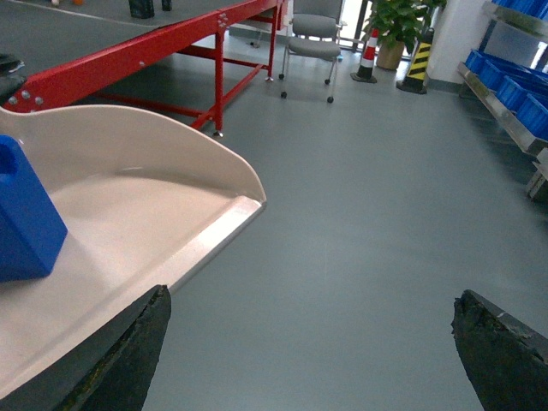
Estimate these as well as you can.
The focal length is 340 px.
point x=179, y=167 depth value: 296 millimeters
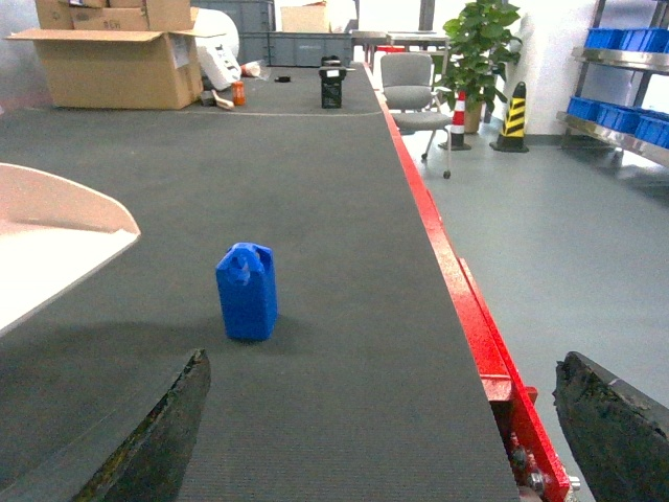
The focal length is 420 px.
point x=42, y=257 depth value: 335 millimeters
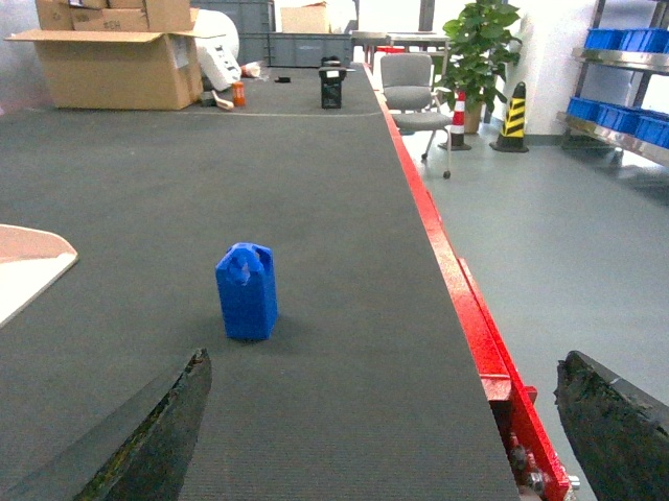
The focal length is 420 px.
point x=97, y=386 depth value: 372 millimeters
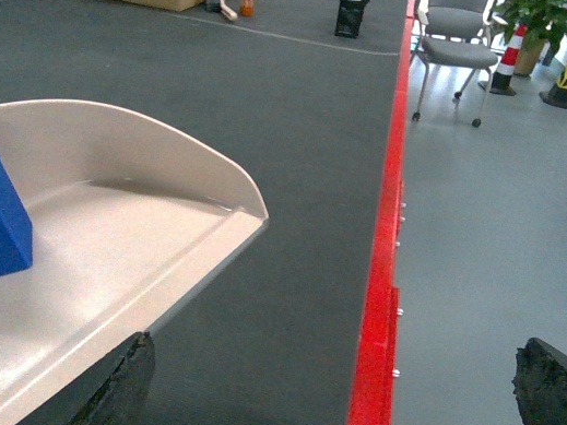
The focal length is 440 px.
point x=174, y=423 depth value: 362 millimeters
